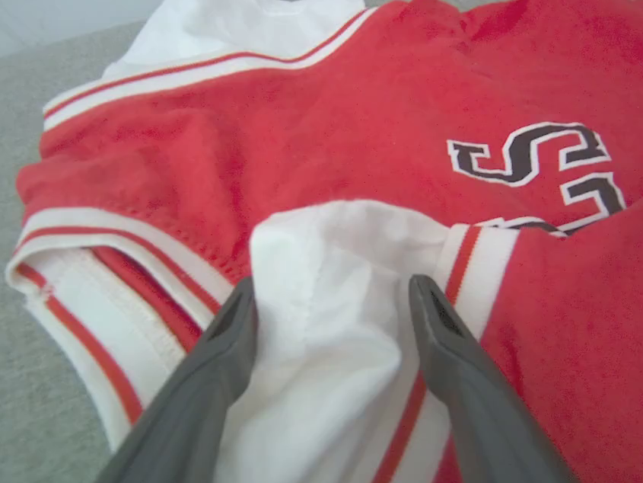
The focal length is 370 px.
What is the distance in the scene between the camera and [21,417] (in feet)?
0.337

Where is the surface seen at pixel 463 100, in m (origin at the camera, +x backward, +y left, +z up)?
(-0.166, -0.064, 0.064)

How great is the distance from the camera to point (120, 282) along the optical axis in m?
0.118

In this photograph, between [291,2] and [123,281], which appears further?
[291,2]

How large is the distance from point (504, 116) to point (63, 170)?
17.9 centimetres

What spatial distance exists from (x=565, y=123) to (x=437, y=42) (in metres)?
0.074

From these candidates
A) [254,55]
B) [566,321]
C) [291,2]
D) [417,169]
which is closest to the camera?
[566,321]

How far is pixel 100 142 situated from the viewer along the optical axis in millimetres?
157

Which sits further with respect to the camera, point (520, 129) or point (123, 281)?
point (520, 129)

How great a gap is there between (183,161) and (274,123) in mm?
42

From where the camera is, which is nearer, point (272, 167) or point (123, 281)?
point (123, 281)

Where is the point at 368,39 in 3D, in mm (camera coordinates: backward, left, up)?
(-188, -24, 101)

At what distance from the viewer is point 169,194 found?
0.141m

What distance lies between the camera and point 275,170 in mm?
149

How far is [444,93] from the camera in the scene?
6.63 inches

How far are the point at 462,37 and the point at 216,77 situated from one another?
12.7 centimetres

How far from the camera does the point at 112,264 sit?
0.123 metres

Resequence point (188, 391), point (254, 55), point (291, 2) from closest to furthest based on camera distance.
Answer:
point (188, 391) < point (254, 55) < point (291, 2)

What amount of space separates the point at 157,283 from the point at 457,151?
12.1cm

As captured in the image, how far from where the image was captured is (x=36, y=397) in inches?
4.16

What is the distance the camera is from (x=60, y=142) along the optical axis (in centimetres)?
15.8

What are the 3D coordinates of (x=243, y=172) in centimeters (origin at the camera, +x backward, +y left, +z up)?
(-14.9, 3.0, 2.7)

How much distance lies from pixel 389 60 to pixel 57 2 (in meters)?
0.339
